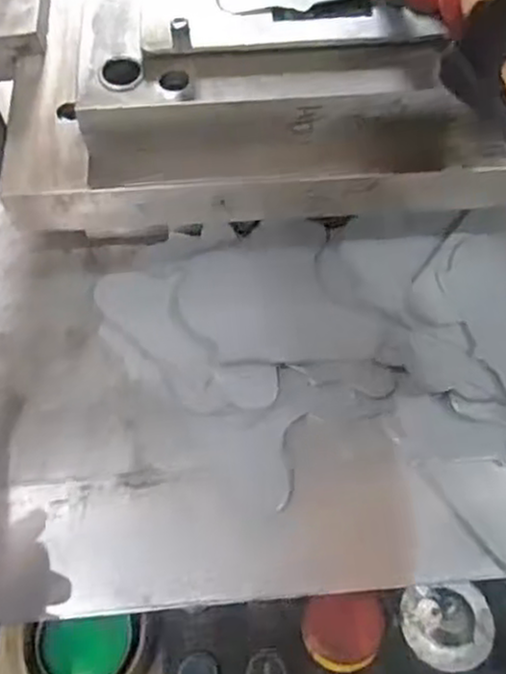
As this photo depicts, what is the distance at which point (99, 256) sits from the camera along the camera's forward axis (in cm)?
63.4

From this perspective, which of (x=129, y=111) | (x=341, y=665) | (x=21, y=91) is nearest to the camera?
(x=129, y=111)

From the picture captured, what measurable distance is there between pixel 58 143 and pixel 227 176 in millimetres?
123

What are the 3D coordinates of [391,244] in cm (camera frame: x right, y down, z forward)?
(11.2, -7.6, 60.8)

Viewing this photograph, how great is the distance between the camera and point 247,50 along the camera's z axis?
19.19 inches

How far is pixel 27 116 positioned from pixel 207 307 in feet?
0.65

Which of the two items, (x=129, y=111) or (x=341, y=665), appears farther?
(x=341, y=665)

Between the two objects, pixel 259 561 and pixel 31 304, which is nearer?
pixel 259 561

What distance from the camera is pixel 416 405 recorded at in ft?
1.88

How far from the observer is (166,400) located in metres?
0.58

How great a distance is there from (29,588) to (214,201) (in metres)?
0.30

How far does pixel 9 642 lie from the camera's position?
0.60 meters

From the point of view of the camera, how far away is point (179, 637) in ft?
1.97

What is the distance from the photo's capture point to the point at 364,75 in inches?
19.09

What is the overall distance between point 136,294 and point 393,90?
258 mm

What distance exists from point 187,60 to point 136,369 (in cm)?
24.0

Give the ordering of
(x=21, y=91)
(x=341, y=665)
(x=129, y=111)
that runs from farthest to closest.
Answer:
(x=341, y=665), (x=21, y=91), (x=129, y=111)

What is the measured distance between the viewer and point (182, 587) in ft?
1.78

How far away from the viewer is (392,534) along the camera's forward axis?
1.849ft

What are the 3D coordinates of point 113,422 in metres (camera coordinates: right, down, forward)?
(-0.107, 0.064, 0.581)

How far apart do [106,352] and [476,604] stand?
1.135 feet

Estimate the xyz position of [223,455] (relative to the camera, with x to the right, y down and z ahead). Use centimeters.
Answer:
(-2.2, 8.5, 56.4)

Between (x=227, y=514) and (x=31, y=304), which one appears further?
(x=31, y=304)
